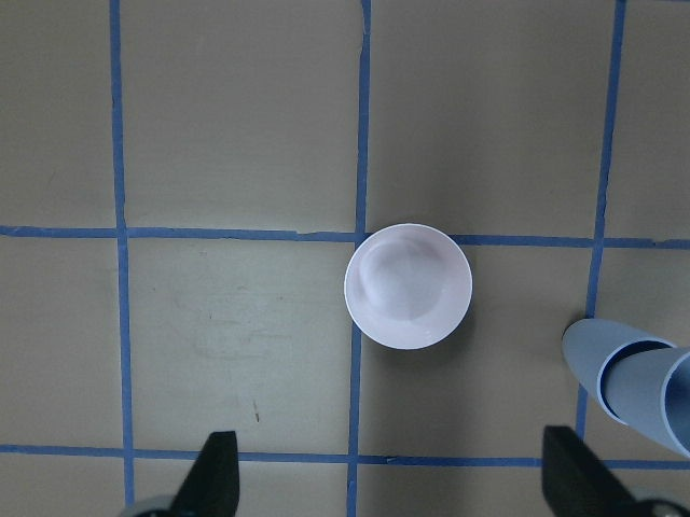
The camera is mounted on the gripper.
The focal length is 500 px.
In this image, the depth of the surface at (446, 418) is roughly 52.6 cm.
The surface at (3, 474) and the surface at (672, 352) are 65.5 cm apart.
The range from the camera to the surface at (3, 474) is 53.5 cm.
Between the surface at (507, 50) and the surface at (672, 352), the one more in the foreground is the surface at (672, 352).
